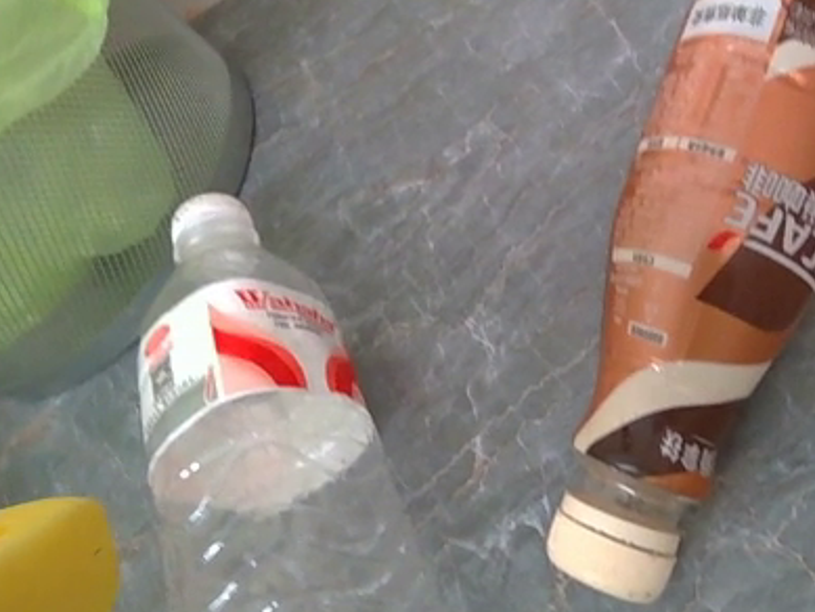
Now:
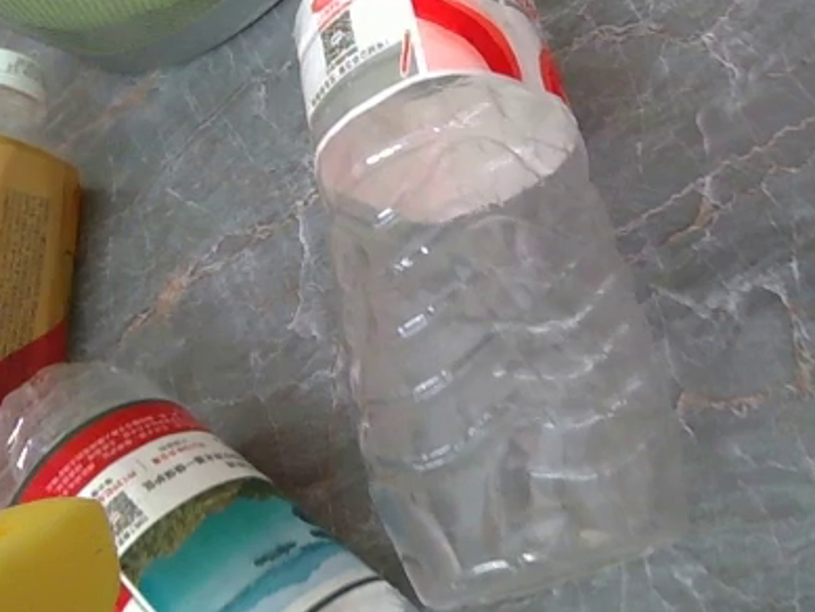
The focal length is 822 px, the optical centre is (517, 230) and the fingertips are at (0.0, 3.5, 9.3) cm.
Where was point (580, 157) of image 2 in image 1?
[358, 441]
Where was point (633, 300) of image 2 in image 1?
[421, 555]
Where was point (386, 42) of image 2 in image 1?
[195, 377]
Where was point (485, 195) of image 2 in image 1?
[270, 490]
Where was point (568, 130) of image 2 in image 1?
[351, 421]
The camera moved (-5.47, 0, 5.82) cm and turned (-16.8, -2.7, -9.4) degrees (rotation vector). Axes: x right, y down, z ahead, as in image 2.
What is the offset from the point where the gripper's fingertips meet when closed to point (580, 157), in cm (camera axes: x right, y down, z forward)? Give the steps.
Same point in image 1: (358, 441)
Lens distortion: small
Without the rotation = (358, 441) rotated by (16.8, 2.7, 9.4) degrees = (390, 171)
Disparity in x = 390 - 580 = -190 px
Pixels from centre = 390 - 517 = -127 px
Depth = (focal length * move right - pixels from centre * move ahead) / disparity = (822 * (-5.47) - (-127) * 5.82) / (-190) = (-4496.34 - (-739.14)) / (-190) = -3757.2 / (-190) = 19.8 cm
Right of the camera = (x - centre x) * depth / focal length = (580 - 517) * 19.8 / 822 = 1.5 cm
Down from the camera = (y - centre y) * depth / focal length = (157 - 230) * 19.8 / 822 = -1.8 cm
Offset = (right, down, depth) - fingertips = (1.5, -1.8, 19.8) - (0.0, 3.5, 9.3) = (1.5, -5.3, 10.5) cm
Between the fingers? no
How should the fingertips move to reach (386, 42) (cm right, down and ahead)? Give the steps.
Same point in image 1: (195, 377)
Lens distortion: small
Without the rotation = (195, 377) rotated by (16.8, 2.7, 9.4) degrees = (239, 84)
Disparity in x = 239 - 386 = -147 px
Pixels from centre = 239 - 517 = -278 px
Depth = (focal length * move right - pixels from centre * move ahead) / disparity = (822 * (-5.47) - (-278) * 5.82) / (-147) = (-4496.34 - (-1617.96)) / (-147) = -2878.38 / (-147) = 19.6 cm
Right of the camera = (x - centre x) * depth / focal length = (386 - 517) * 19.6 / 822 = -3.1 cm
Down from the camera = (y - centre y) * depth / focal length = (42 - 230) * 19.6 / 822 = -4.5 cm
Offset = (right, down, depth) - fingertips = (-3.1, -4.5, 19.6) - (0.0, 3.5, 9.3) = (-3.1, -8.0, 10.3) cm
Between the fingers? no
